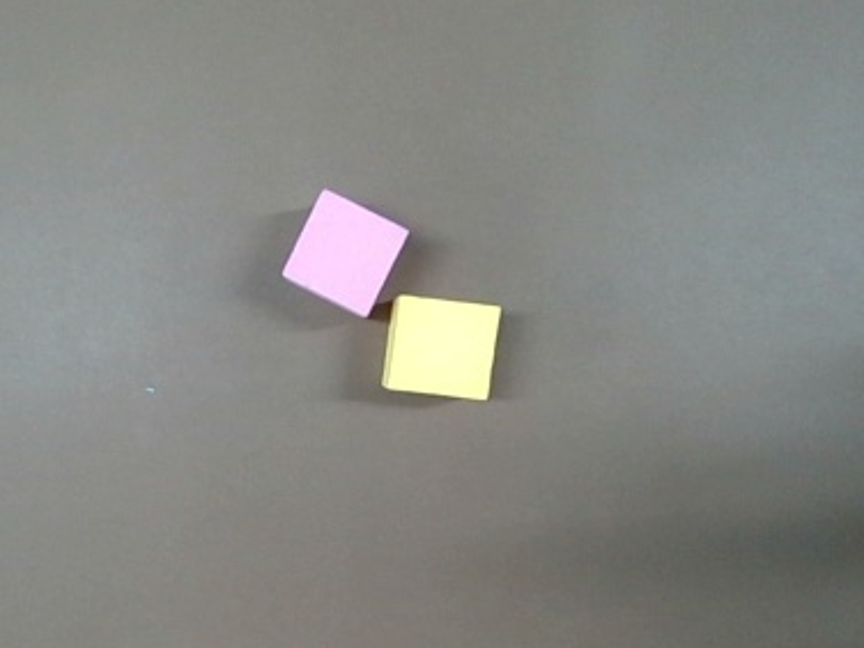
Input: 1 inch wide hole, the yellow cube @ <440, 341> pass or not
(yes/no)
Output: no
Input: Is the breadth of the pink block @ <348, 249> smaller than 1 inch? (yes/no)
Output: no
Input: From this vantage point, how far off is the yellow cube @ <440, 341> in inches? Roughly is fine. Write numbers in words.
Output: twenty-two inches
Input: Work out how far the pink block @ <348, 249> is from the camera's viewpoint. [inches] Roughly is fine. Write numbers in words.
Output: twenty-two inches
